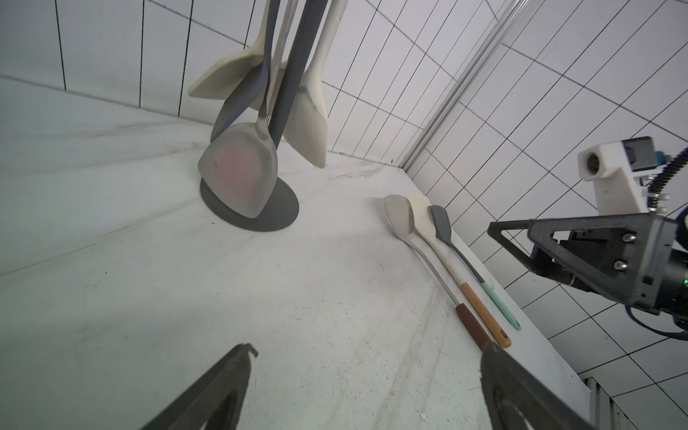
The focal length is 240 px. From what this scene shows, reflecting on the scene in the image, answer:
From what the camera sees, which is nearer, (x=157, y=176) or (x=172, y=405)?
(x=172, y=405)

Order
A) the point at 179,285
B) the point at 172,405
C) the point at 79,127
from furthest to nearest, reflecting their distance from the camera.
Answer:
the point at 79,127, the point at 179,285, the point at 172,405

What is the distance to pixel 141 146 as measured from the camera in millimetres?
321

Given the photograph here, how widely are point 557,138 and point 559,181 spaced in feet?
0.317

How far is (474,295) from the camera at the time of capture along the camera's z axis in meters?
0.483

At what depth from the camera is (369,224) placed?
0.491 metres

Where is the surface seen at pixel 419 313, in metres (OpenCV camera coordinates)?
(0.102, 0.146, 0.388)

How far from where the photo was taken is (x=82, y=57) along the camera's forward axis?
33.0 cm

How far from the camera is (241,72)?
276mm

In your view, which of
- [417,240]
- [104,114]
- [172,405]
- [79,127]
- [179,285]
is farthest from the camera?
[417,240]

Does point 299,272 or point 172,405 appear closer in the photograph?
point 172,405

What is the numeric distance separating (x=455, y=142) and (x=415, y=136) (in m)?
0.130

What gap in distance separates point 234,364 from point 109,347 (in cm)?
18.0

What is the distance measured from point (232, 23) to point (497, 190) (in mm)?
691

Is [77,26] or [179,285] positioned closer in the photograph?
[179,285]

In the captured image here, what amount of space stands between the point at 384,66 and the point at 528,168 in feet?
1.418

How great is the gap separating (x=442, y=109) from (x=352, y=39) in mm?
391

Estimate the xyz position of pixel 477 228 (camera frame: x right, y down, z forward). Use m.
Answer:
(0.355, 0.034, 0.708)

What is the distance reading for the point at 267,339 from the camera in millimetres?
243

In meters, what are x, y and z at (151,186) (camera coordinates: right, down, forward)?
(-0.246, -0.034, 0.290)

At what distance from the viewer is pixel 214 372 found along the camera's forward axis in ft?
0.243

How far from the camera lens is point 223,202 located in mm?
321

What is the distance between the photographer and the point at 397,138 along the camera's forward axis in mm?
775
